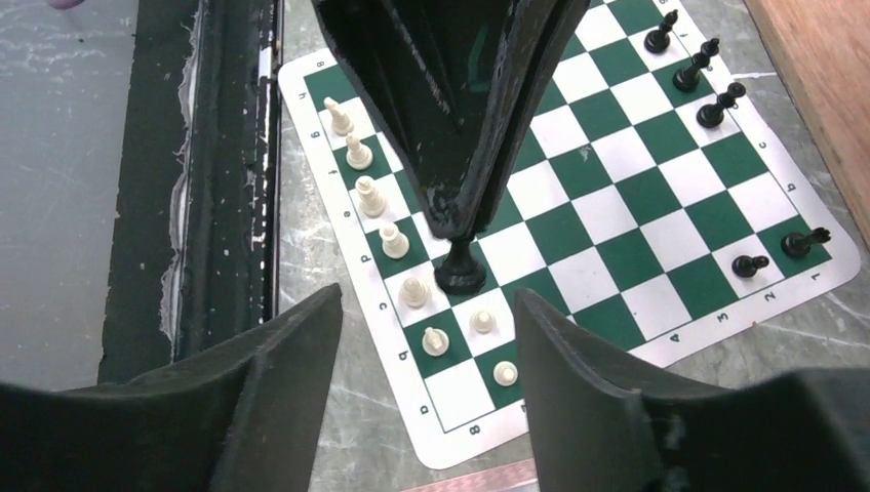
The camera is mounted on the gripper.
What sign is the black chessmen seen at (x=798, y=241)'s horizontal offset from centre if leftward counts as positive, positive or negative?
Negative.

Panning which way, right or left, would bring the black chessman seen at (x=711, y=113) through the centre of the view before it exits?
Right.

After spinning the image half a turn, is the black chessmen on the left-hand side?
Yes.

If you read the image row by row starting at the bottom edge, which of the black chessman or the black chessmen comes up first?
The black chessmen.

